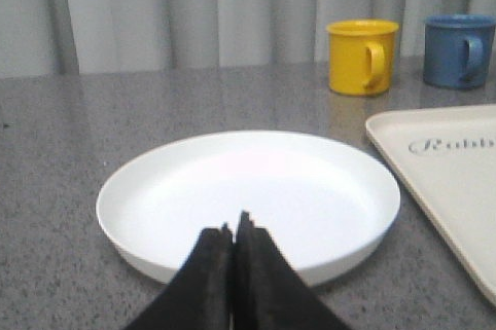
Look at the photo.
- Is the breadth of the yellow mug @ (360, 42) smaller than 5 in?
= yes
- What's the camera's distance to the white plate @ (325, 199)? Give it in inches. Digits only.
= 13
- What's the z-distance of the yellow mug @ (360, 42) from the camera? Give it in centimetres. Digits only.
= 54
